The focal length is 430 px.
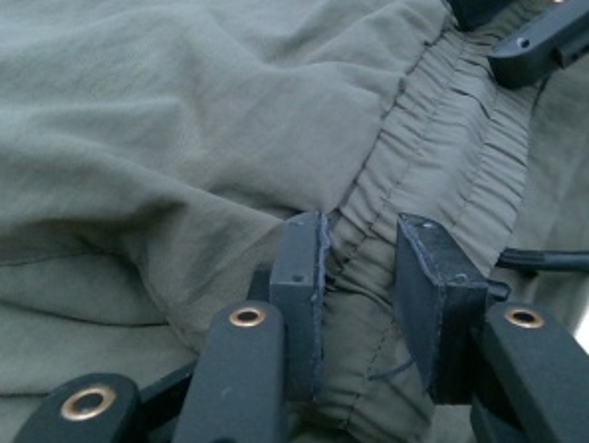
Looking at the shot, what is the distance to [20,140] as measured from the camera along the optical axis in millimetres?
110

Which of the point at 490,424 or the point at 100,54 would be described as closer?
the point at 490,424

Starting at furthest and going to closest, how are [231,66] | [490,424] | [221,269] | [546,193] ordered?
[546,193], [231,66], [221,269], [490,424]

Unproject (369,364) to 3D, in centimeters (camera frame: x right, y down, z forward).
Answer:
(1.6, 3.1, 9.1)

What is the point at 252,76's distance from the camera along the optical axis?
4.98 inches

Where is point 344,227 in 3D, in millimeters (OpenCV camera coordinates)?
(12, 1, 102)

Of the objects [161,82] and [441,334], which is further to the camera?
[161,82]

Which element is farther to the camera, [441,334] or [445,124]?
[445,124]

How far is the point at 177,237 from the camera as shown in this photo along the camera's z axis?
10.2 centimetres

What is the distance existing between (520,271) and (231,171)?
8.2 centimetres

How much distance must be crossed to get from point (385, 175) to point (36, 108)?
101 mm

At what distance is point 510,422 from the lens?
0.06 meters

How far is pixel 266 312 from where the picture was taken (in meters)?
0.07

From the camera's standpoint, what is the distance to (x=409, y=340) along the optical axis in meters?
0.08

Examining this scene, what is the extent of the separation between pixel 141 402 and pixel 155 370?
45 millimetres

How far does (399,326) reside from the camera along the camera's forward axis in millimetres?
93

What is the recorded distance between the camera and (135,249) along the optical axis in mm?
110

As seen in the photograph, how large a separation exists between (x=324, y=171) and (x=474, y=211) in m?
0.04

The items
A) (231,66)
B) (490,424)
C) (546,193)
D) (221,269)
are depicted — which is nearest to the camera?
(490,424)

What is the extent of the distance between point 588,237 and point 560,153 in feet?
0.12

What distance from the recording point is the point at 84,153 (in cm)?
10.7

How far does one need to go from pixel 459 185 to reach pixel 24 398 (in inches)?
4.66

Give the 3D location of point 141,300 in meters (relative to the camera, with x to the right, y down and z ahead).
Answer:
(-0.040, 0.021, 0.114)
